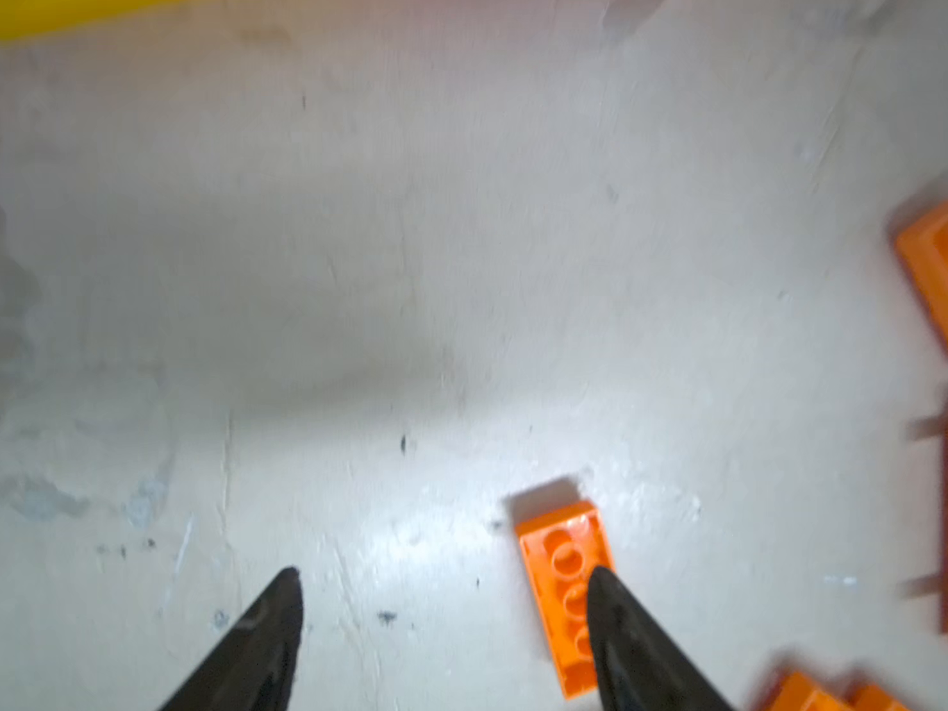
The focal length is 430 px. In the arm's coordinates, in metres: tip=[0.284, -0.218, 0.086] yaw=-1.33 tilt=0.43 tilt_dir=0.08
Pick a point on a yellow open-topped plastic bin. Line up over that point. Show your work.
Yellow open-topped plastic bin: pixel (11, 1)
Going straight down, the gripper lands at: (424, 471)
Offset right in the image ≈ -0.112 m
Offset up in the image ≈ 0.136 m
Image right, in the arm's axes = (cos(yaw), sin(yaw)) = (cos(-1.33), sin(-1.33)) = (0.238, -0.971)
Image up, in the arm's axes = (-sin(yaw), cos(yaw)) = (0.971, 0.238)
Move = offset right · image right + offset up · image up = -0.112 · (0.238, -0.971) + 0.136 · (0.971, 0.238) = (0.105, 0.141) m
Goal = tip + move = (0.284, -0.218) + (0.105, 0.141) = (0.389, -0.077) m
Distance to move = √(0.105² + 0.141²) = 0.176 m
Already lined up (within 0.02 m)? 0.176 ≥ 0.02, so no
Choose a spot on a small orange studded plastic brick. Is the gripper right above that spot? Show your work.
Small orange studded plastic brick: pixel (562, 538)
Going straight down, the gripper lands at: (424, 471)
Offset right in the image ≈ 0.051 m
Offset up in the image ≈ -0.022 m
Image right, in the arm's axes = (cos(yaw), sin(yaw)) = (cos(-1.33), sin(-1.33)) = (0.238, -0.971)
Image up, in the arm's axes = (-sin(yaw), cos(yaw)) = (0.971, 0.238)
Move = offset right · image right + offset up · image up = 0.051 · (0.238, -0.971) + (-0.022) · (0.971, 0.238) = (-0.009, -0.055) m
Goal = tip + move = (0.284, -0.218) + (-0.009, -0.055) = (0.275, -0.273) m
Distance to move = √((-0.009)² + (-0.055)²) = 0.056 m
Lined up (within 0.02 m)? 0.056 ≥ 0.02, so no
